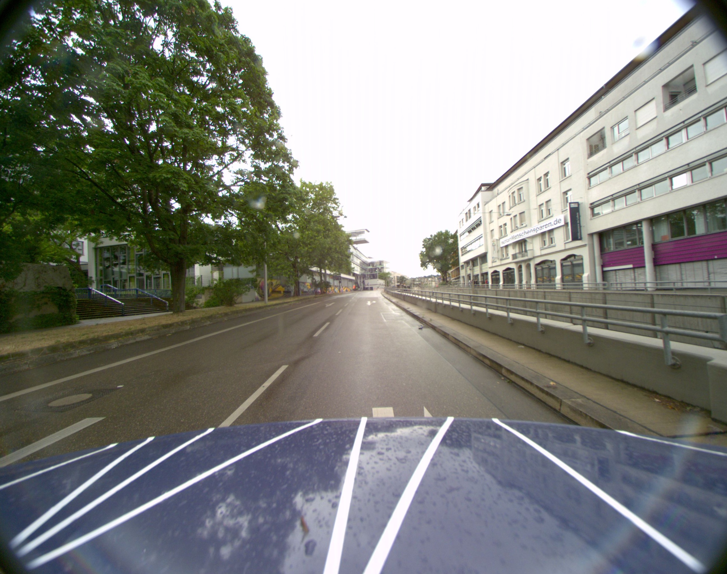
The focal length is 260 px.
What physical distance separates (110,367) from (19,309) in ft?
43.2

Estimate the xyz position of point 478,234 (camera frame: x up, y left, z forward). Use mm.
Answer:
(10680, -22004, 49296)

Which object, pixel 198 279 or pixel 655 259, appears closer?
pixel 655 259

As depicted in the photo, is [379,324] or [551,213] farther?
[551,213]

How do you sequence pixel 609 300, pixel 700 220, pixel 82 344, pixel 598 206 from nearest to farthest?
pixel 82 344 < pixel 609 300 < pixel 700 220 < pixel 598 206

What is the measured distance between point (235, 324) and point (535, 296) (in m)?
18.2

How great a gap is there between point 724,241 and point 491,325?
22.9 meters

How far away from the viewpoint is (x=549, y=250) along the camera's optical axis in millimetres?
31189

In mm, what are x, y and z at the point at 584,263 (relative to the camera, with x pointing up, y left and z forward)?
(2657, -22603, 26265)

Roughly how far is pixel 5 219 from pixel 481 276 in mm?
55251

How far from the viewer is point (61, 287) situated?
47.4 ft

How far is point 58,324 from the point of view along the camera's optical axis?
14.1 m

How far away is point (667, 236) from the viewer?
789 inches

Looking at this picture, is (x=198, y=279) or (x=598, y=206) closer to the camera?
(x=598, y=206)

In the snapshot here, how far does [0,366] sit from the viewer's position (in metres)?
5.71

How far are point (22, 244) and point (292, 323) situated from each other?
28.8ft

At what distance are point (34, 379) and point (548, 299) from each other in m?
21.2

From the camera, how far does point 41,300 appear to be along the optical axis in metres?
13.6

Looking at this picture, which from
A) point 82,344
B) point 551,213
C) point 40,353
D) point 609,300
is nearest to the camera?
point 40,353

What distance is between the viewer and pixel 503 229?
4142cm

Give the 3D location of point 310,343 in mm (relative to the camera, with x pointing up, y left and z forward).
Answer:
(-1636, 1643, 7777)

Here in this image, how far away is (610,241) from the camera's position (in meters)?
25.3

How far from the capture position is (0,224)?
7124 mm
